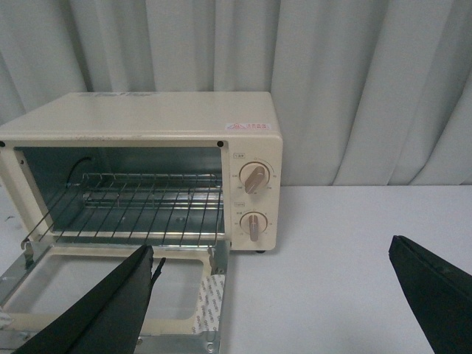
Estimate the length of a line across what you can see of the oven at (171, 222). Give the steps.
Actual span: about 35.3 cm
Opposite edges: (22, 222), (276, 222)
Apparent span = 276 - 22 = 254 px
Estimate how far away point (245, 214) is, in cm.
38.7
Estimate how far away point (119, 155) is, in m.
0.553
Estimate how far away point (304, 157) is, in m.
0.582
